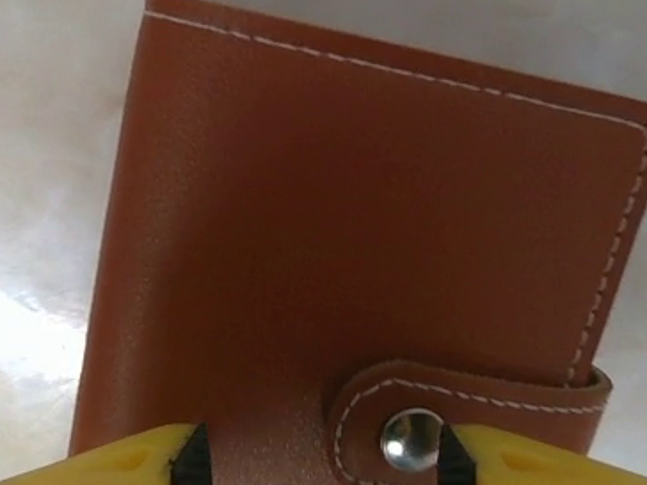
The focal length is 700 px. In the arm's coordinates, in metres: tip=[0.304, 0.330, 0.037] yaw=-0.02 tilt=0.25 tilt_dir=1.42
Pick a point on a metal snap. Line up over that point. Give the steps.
Metal snap: at (411, 436)
Going straight down, the gripper lands at: (325, 438)
Gap right in the image: about 0.012 m
Gap up in the image: about 0.000 m
Image right, in the arm's axes = (cos(yaw), sin(yaw)) = (cos(-0.02), sin(-0.02)) = (1.000, -0.020)
Image up, in the arm's axes = (-sin(yaw), cos(yaw)) = (0.020, 1.000)
Move = gap right * image right + gap up * image up = 0.012 * (1.000, -0.020) + 0.000 * (0.020, 1.000) = (0.012, 0.000) m
New position = tip + move = (0.304, 0.330) + (0.012, 0.000) = (0.316, 0.330) m
Distance to move = sqrt(0.012^2 + 0.000^2) = 0.012 m
Already lined up (within 0.02 m)? 0.012 < 0.02, so yes
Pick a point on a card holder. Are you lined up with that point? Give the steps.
Card holder: at (358, 242)
Going straight down, the gripper lands at: (325, 438)
Gap right in the image: about 0.004 m
Gap up in the image: about 0.028 m
Image right, in the arm's axes = (cos(yaw), sin(yaw)) = (cos(-0.02), sin(-0.02)) = (1.000, -0.020)
Image up, in the arm's axes = (-sin(yaw), cos(yaw)) = (0.020, 1.000)
Move = gap right * image right + gap up * image up = 0.004 * (1.000, -0.020) + 0.028 * (0.020, 1.000) = (0.005, 0.028) m
New position = tip + move = (0.304, 0.330) + (0.005, 0.028) = (0.309, 0.358) m
Distance to move = sqrt(0.005^2 + 0.028^2) = 0.028 m
Lined up (within 0.02 m)? 0.028 >= 0.02, so no
